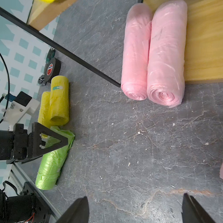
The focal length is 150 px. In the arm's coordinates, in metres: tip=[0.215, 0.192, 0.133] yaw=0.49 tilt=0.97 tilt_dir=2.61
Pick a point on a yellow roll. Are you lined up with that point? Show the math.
Yellow roll: at (60, 103)
Spot straight below the gripper: (191, 194)
Gap right in the image ~ -0.319 m
Gap up in the image ~ 0.199 m
Image right, in the arm's axes = (cos(yaw), sin(yaw)) = (cos(0.49), sin(0.49)) = (0.882, 0.471)
Image up, in the arm's axes = (-sin(yaw), cos(yaw)) = (-0.471, 0.882)
Move = gap right * image right + gap up * image up = -0.319 * (0.882, 0.471) + 0.199 * (-0.471, 0.882) = (-0.375, 0.025) m
Goal = tip + move = (0.215, 0.192) + (-0.375, 0.025) = (-0.160, 0.217) m
Distance to move = sqrt((-0.375)**2 + 0.025**2) = 0.376 m
Lined up (within 0.02 m)? 0.376 >= 0.02, so no
